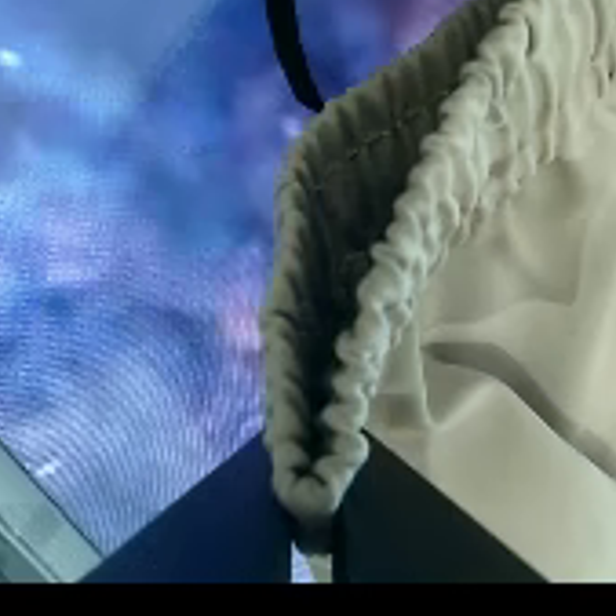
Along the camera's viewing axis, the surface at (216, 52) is 17.9 cm out.
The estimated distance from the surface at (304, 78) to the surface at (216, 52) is 2.1 cm.
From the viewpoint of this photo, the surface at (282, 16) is 18.3 cm away.
